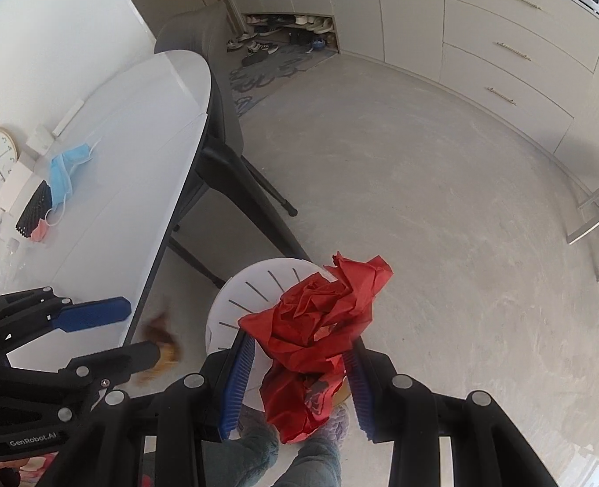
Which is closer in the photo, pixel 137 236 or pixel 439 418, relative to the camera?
pixel 439 418

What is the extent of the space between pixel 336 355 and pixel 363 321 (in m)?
0.018

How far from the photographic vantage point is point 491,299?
0.796 m

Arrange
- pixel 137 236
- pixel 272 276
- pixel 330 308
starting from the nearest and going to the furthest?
pixel 330 308 < pixel 137 236 < pixel 272 276

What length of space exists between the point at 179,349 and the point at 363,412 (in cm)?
107.0

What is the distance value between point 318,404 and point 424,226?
100.8cm

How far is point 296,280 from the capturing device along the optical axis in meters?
0.496

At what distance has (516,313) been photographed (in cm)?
74.6

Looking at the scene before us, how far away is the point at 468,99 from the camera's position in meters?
1.198

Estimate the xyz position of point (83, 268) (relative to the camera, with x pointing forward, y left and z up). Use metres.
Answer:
(0.264, 0.272, -0.026)

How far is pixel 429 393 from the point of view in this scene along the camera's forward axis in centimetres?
6.5

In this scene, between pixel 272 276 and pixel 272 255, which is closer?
pixel 272 276

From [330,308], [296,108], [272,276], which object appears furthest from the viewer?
[296,108]

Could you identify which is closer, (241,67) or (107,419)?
(107,419)

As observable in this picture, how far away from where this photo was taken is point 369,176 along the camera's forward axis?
3.689 ft

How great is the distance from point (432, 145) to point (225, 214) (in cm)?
102.1

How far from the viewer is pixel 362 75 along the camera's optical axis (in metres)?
1.478

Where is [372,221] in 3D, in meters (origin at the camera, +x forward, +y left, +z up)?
(1.027, -0.282, 0.085)

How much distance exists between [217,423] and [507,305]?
42.40 inches

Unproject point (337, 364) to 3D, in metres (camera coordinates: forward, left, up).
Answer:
(0.090, -0.014, -0.043)

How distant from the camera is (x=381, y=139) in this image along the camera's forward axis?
1.205 metres

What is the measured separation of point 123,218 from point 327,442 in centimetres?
79.1

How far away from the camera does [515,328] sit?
72.5 centimetres
